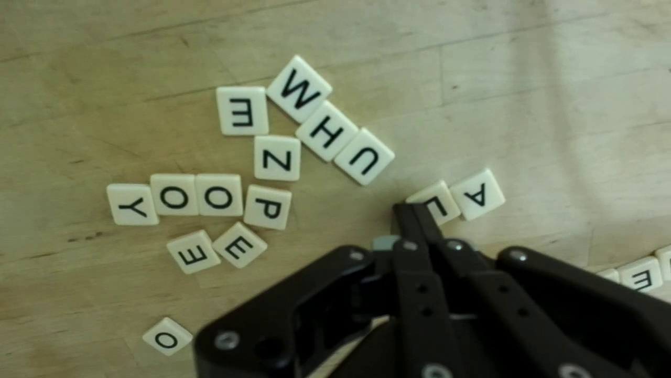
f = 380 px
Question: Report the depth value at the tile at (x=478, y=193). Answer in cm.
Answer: 16.9

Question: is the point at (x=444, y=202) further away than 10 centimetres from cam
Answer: Yes

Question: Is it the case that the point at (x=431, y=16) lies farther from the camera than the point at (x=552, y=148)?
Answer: No

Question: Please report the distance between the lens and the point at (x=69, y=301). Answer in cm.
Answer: 19.3

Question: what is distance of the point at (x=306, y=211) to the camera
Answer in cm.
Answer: 17.3

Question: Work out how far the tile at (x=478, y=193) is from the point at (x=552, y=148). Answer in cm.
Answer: 3.5

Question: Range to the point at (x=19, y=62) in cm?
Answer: 14.3

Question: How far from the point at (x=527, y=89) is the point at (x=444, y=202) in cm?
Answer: 5.6

